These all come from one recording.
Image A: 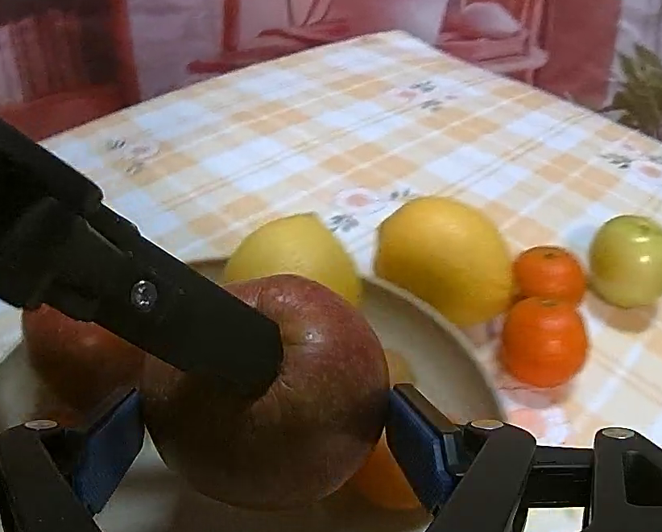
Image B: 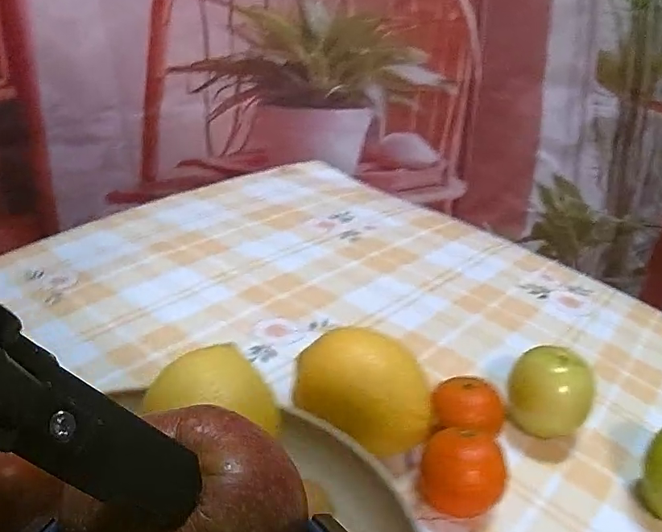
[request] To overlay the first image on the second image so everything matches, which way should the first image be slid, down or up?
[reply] down
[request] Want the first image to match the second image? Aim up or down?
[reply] up
